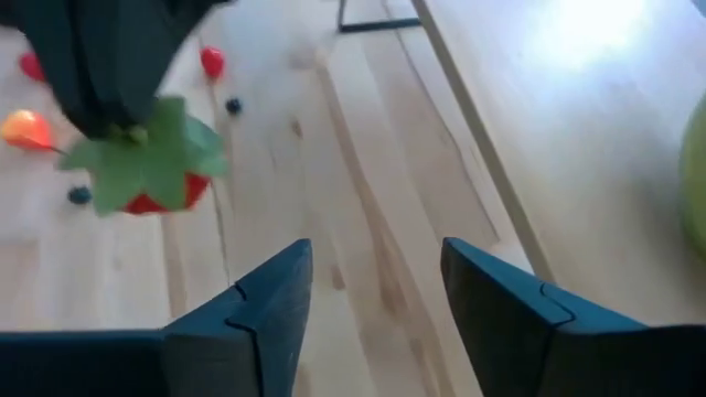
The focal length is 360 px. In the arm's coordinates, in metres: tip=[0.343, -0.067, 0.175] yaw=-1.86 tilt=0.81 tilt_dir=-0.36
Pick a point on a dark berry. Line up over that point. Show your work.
Dark berry: at (79, 193)
Spot straight below the gripper: (345, 325)
Error right in the picture ≈ -0.212 m
Error up in the picture ≈ 0.093 m
Picture right, in the arm's axes = (cos(yaw), sin(yaw)) = (cos(-1.86), sin(-1.86)) = (-0.285, -0.958)
Picture up, in the arm's axes = (-sin(yaw), cos(yaw)) = (0.958, -0.285)
Move = error right × picture right + error up × picture up = -0.212 × (-0.285, -0.958) + 0.093 × (0.958, -0.285) = (0.150, 0.177) m
New position = tip + move = (0.343, -0.067) + (0.150, 0.177) = (0.493, 0.110) m
Length of the move = √(0.150² + 0.177²) = 0.232 m
Lined up to begin with (within 0.02 m)? 0.232 ≥ 0.02, so no
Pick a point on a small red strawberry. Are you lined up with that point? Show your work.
Small red strawberry: at (212, 55)
Spot straight below the gripper: (345, 325)
Error right in the picture ≈ -0.130 m
Error up in the picture ≈ 0.239 m
Picture right, in the arm's axes = (cos(yaw), sin(yaw)) = (cos(-1.86), sin(-1.86)) = (-0.285, -0.958)
Picture up, in the arm's axes = (-sin(yaw), cos(yaw)) = (0.958, -0.285)
Move = error right × picture right + error up × picture up = -0.130 × (-0.285, -0.958) + 0.239 × (0.958, -0.285) = (0.266, 0.056) m
New position = tip + move = (0.343, -0.067) + (0.266, 0.056) = (0.609, -0.011) m
Length of the move = √(0.266² + 0.056²) = 0.272 m
Lined up (within 0.02 m)? 0.272 ≥ 0.02, so no
